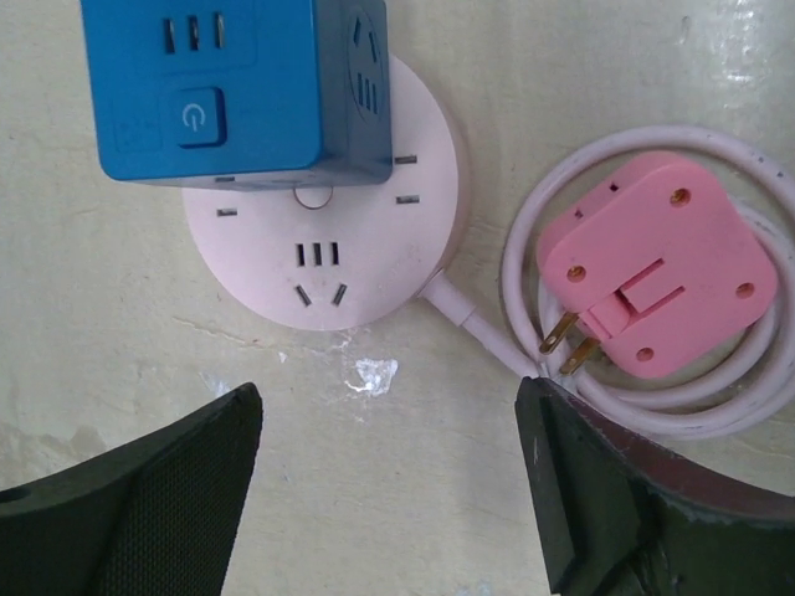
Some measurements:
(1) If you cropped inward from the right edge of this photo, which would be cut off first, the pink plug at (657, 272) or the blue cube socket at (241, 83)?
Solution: The pink plug.
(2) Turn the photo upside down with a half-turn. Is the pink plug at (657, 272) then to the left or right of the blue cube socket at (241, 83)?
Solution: Left.
